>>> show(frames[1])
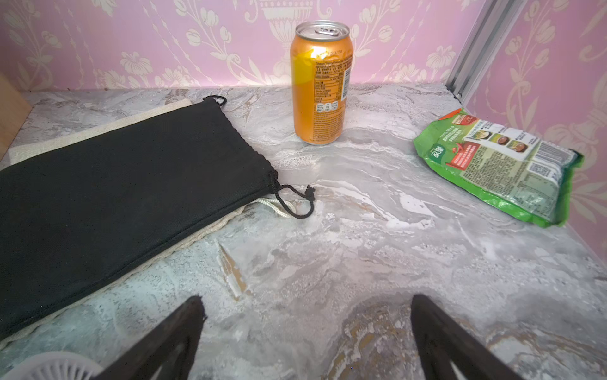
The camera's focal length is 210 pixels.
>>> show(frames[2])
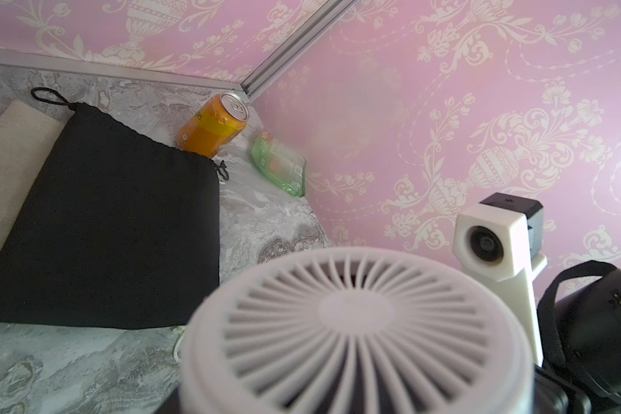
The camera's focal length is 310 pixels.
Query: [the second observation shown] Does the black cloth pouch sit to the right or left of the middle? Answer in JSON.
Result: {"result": "left"}
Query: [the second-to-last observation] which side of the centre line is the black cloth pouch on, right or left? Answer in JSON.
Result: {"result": "left"}
